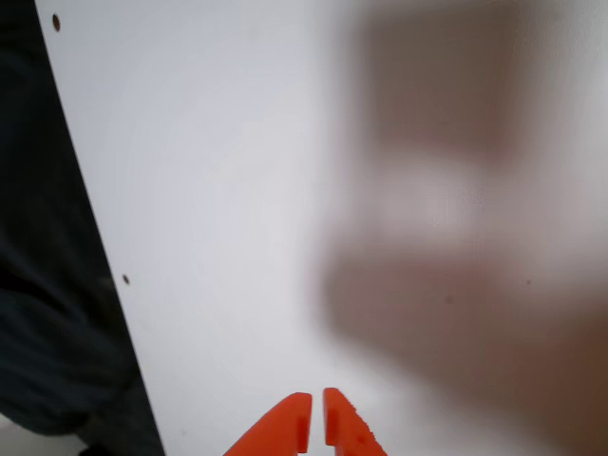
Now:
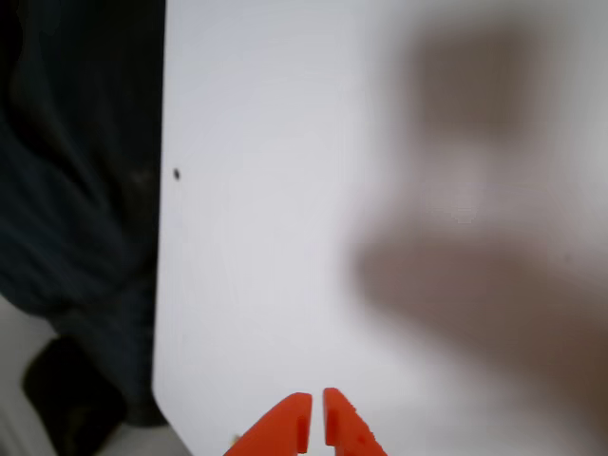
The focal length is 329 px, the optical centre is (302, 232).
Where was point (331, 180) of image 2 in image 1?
[250, 259]
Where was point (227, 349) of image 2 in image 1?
[223, 436]
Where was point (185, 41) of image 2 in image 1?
[95, 164]
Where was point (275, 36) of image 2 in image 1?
[162, 146]
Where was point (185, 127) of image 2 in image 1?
[120, 237]
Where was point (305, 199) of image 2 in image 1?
[237, 282]
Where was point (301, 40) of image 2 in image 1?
[183, 145]
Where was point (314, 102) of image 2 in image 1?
[212, 194]
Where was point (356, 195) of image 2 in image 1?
[276, 269]
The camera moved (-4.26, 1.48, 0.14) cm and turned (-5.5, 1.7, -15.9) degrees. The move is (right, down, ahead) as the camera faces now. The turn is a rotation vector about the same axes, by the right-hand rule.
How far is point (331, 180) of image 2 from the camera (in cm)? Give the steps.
Match in image 1: (250, 259)
Lens distortion: small
With the camera's turn undone = (250, 259) rotated by (5.5, -1.7, 15.9) degrees = (239, 211)
Disparity in x = 239 - 331 = -92 px
Pixels from centre = 239 - 302 = -63 px
Depth = (focal length · move right - pixels from centre · move ahead) / disparity = (329 · (-4.26) - (-63) · 0.14) / (-92) = (-1401.54 - (-8.82)) / (-92) = -1392.72 / (-92) = 15.1 cm
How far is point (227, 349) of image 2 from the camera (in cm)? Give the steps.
Match in image 1: (223, 436)
Lens distortion: small
With the camera's turn undone = (223, 436) rotated by (5.5, -1.7, 15.9) degrees = (170, 368)
Disparity in x = 170 - 227 = -57 px
Pixels from centre = 170 - 302 = -132 px
Depth = (focal length · move right - pixels from centre · move ahead) / disparity = (329 · (-4.26) - (-132) · 0.14) / (-57) = (-1401.54 - (-18.48)) / (-57) = -1383.06 / (-57) = 24.3 cm
